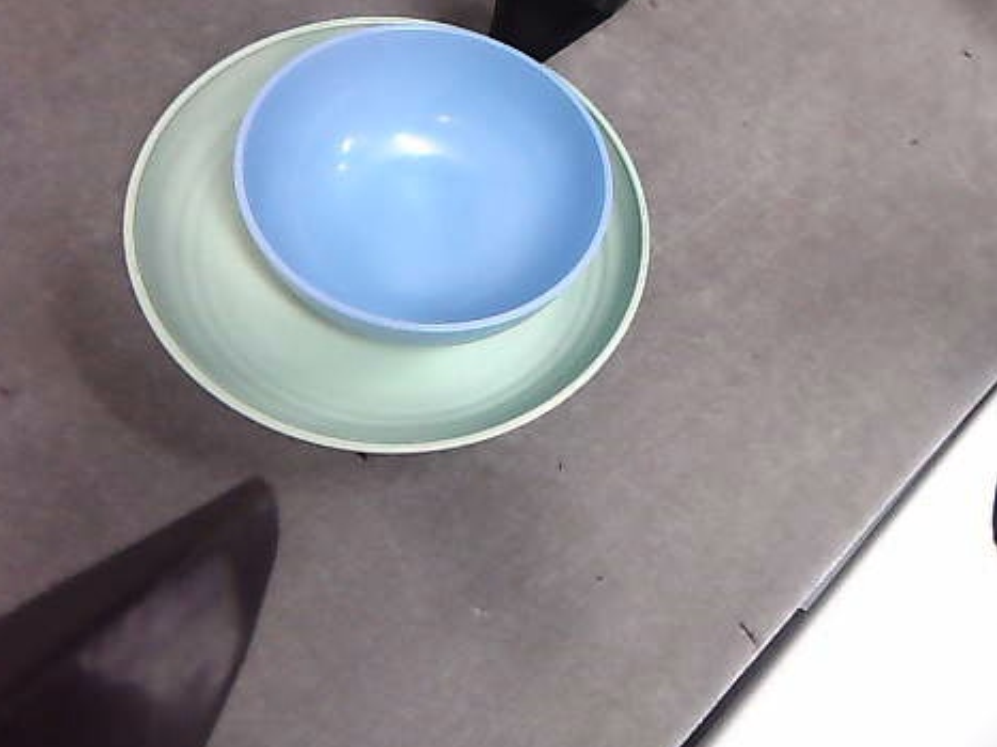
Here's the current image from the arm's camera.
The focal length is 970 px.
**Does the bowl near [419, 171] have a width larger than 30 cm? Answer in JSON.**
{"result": false}

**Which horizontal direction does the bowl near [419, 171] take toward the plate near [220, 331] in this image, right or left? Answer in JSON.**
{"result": "left"}

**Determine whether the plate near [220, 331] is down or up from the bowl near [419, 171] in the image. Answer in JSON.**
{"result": "down"}

